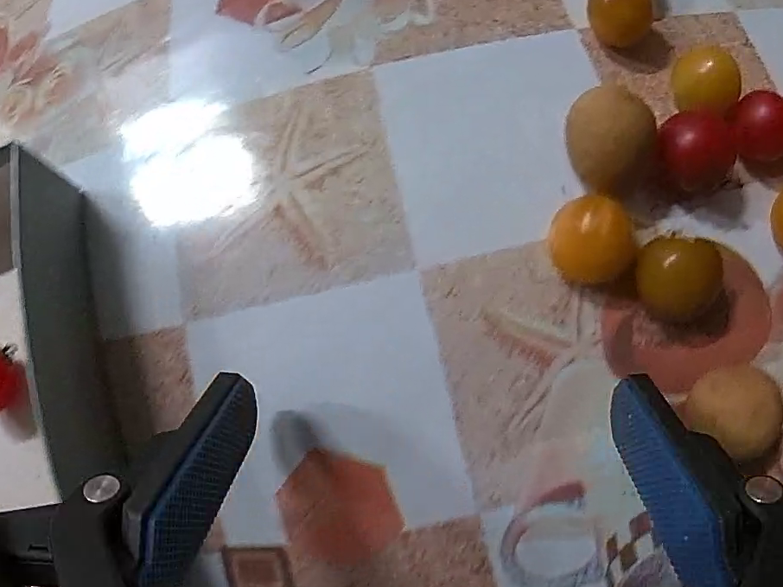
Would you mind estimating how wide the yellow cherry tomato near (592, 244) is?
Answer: 0.8 in
